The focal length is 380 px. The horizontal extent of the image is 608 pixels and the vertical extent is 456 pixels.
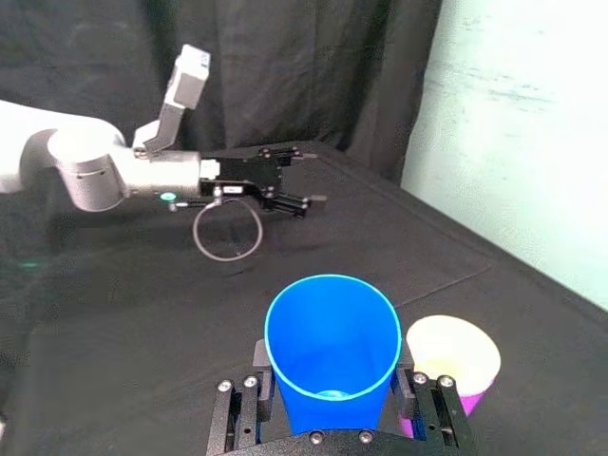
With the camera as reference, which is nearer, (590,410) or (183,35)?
(590,410)

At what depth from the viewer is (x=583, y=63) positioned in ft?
2.098

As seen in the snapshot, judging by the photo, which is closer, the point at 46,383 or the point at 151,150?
the point at 46,383

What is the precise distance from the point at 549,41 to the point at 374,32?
1.117 ft

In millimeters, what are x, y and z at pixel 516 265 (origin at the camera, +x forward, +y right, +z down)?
(518, 290, 44)

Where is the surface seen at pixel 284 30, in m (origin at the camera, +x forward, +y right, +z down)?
(0.774, -0.049, -0.423)

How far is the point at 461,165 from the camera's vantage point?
91.6 centimetres

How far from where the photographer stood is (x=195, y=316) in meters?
0.413

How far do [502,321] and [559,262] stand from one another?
42.9cm

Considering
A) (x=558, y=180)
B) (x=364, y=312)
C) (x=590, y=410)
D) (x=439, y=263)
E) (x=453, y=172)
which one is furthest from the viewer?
(x=453, y=172)

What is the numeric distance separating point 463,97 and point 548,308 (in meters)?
0.598

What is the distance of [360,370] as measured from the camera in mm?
196

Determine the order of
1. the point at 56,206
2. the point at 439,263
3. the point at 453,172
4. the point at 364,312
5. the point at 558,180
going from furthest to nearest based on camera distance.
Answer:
the point at 453,172 → the point at 558,180 → the point at 56,206 → the point at 439,263 → the point at 364,312

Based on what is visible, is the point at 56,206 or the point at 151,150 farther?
the point at 56,206

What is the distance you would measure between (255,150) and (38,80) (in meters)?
0.432

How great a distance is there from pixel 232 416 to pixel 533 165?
31.79 inches

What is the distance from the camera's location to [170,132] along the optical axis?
0.378 meters

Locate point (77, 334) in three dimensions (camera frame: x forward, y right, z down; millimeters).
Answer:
(384, -239, 105)

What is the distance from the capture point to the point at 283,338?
0.180 meters

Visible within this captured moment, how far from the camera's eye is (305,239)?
556 millimetres

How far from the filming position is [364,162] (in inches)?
39.39

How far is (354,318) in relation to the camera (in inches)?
7.19

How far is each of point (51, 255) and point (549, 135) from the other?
2.840ft
